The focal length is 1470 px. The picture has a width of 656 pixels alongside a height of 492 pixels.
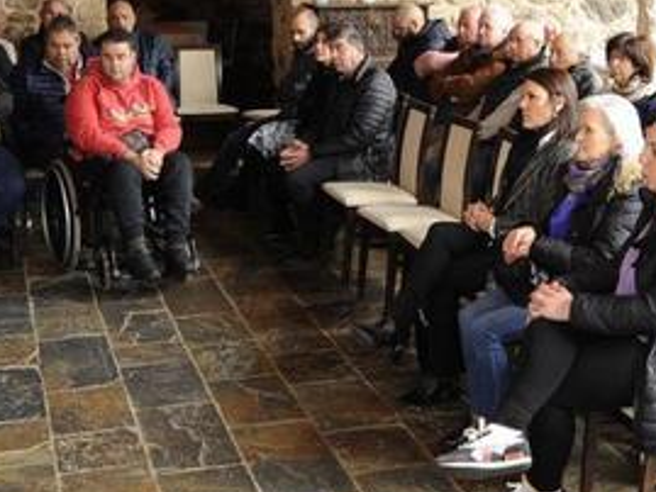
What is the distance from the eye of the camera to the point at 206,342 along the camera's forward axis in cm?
591

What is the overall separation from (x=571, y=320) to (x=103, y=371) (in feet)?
7.48

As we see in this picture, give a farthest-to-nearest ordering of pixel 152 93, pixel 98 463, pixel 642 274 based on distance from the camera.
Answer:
pixel 152 93 > pixel 98 463 > pixel 642 274

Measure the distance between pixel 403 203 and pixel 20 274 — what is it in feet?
6.56

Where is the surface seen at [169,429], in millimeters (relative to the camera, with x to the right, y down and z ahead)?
(-521, 612, 4889)

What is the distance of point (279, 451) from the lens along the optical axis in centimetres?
465

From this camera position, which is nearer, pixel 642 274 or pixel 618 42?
pixel 642 274

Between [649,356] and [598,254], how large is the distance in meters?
0.60

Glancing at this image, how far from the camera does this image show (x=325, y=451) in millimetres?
4634

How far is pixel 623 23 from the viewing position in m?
10.5

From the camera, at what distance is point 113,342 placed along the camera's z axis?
19.5 ft

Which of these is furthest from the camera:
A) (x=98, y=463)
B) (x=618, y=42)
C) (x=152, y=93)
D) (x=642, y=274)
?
(x=152, y=93)

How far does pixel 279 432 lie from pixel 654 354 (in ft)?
5.05

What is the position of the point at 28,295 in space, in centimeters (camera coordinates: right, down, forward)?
(-134, 23, 670)

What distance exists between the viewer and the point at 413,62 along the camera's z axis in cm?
829

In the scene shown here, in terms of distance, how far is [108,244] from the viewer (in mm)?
6946

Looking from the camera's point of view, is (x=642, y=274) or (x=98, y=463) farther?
(x=98, y=463)

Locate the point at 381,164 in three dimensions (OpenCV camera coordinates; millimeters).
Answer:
(258, -384, 6960)

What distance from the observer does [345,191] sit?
21.5 ft

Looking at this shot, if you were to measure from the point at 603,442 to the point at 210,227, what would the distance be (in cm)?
385

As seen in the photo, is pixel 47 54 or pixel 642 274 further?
pixel 47 54

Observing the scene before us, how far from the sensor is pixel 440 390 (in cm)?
509

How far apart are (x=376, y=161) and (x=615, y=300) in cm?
327
